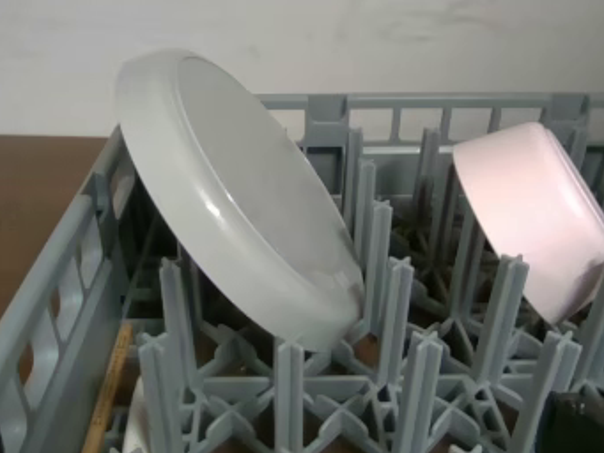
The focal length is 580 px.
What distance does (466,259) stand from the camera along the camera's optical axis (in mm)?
335

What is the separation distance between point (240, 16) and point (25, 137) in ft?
0.920

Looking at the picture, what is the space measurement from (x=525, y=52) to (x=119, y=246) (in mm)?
446

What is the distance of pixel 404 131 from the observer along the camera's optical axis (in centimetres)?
59.6

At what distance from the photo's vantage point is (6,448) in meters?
0.208

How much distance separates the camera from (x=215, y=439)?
0.274m

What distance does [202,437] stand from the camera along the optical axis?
0.282 m

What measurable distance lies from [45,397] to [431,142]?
33.2 cm

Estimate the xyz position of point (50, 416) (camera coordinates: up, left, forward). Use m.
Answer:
(-0.079, 0.104, 0.233)

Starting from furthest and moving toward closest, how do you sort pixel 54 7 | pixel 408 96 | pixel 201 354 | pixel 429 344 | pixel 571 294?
pixel 54 7, pixel 408 96, pixel 201 354, pixel 571 294, pixel 429 344

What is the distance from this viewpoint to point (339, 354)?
32.8 cm

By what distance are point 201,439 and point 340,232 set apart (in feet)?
0.472

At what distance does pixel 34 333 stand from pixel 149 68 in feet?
0.416

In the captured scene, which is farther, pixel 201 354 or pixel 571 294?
pixel 201 354

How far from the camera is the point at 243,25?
568mm

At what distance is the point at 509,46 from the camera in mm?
575

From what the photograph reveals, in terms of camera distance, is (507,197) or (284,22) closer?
(507,197)

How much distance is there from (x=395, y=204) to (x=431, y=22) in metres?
0.208

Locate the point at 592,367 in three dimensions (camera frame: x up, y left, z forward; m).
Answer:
(-0.073, -0.151, 0.309)

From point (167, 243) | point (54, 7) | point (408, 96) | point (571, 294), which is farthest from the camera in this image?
point (54, 7)

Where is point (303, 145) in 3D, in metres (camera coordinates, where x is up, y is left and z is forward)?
(0.066, -0.001, 0.470)

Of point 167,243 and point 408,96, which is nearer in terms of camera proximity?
point 167,243

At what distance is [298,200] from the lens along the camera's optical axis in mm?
324
